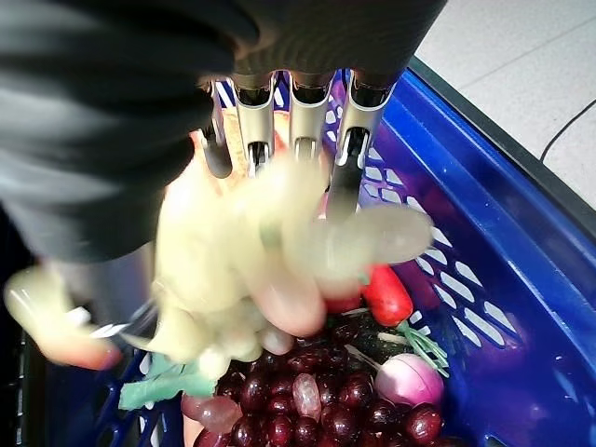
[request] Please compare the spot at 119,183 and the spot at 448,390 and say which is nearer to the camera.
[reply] the spot at 119,183
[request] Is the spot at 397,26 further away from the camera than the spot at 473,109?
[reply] no
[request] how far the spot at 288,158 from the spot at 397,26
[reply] ~0.086m
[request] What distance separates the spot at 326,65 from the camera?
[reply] ~0.075m
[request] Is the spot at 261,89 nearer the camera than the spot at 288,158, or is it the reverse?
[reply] the spot at 261,89
